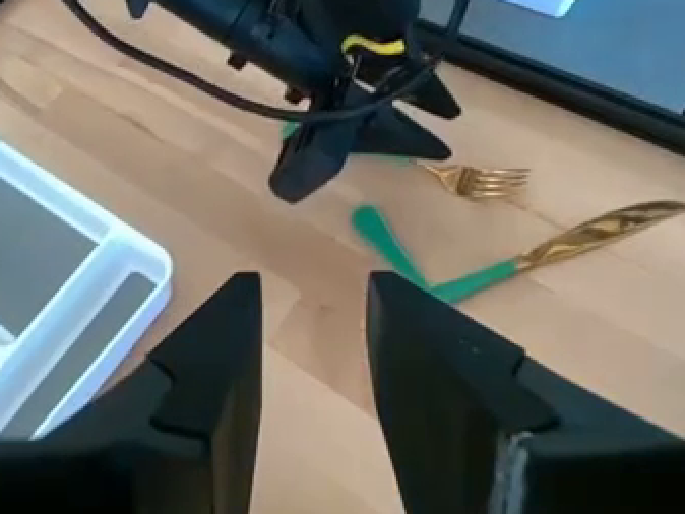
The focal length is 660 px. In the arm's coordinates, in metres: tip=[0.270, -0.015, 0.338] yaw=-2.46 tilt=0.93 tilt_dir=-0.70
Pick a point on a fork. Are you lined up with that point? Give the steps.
Fork: at (476, 179)
Spot straight below the gripper: (421, 508)
Offset right in the picture: about 0.068 m
Offset up in the picture: about 0.230 m
Picture right, in the arm's axes = (cos(yaw), sin(yaw)) = (cos(-2.46), sin(-2.46)) = (-0.777, -0.630)
Picture up, in the arm's axes = (-sin(yaw), cos(yaw)) = (0.630, -0.777)
Move = offset right * picture right + offset up * picture up = 0.068 * (-0.777, -0.630) + 0.230 * (0.630, -0.777) = (0.092, -0.222) m
Goal = tip + move = (0.270, -0.015) + (0.092, -0.222) = (0.362, -0.237) m
Distance to move = sqrt(0.092^2 + (-0.222)^2) = 0.240 m
Lined up (within 0.02 m)? 0.240 >= 0.02, so no
